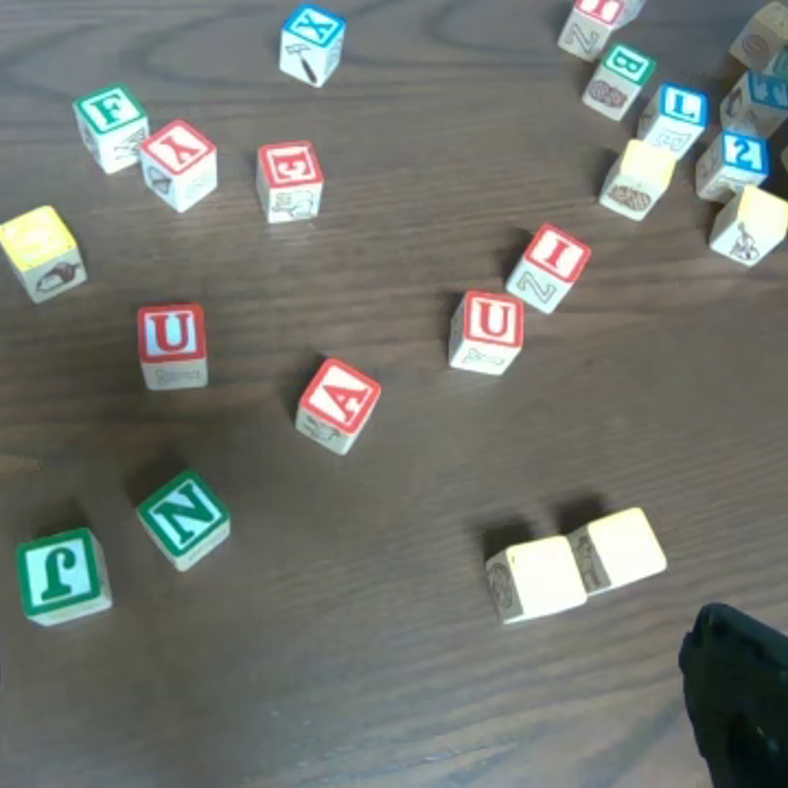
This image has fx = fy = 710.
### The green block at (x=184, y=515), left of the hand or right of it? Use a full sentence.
From the hand's current position, the green block at (x=184, y=515) is to the left.

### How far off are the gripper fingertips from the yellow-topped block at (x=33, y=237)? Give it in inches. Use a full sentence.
Measured at the fingertips, my distance to the yellow-topped block at (x=33, y=237) is 12.2 inches.

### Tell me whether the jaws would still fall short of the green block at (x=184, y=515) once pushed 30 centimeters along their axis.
no

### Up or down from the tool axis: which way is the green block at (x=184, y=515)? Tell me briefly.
It's down in the gripper's frame.

